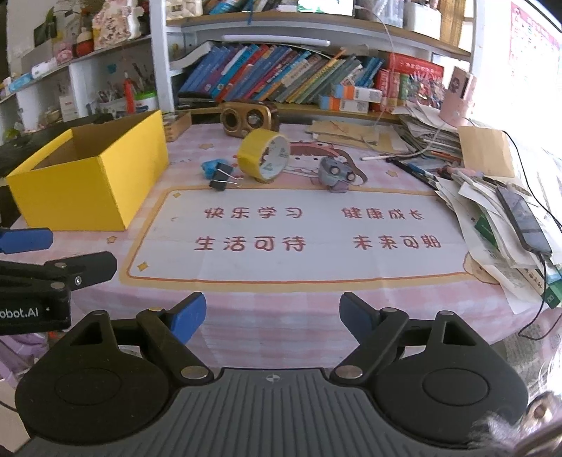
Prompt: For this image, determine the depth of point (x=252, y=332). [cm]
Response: Around 24 cm.

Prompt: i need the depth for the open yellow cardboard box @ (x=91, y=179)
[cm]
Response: Around 27 cm.

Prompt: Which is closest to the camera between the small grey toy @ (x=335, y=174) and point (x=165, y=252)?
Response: Point (x=165, y=252).

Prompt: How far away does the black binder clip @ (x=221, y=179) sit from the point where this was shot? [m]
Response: Around 0.40 m.

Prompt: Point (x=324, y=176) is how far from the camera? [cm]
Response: Around 39 cm.

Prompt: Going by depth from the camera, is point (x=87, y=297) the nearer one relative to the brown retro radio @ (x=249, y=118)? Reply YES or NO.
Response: YES.

